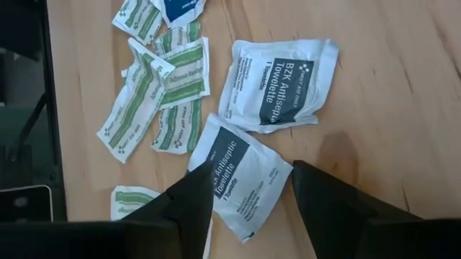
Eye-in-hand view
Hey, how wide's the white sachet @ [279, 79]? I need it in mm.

50 millimeters

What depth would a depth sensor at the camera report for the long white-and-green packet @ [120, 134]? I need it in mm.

162 millimeters

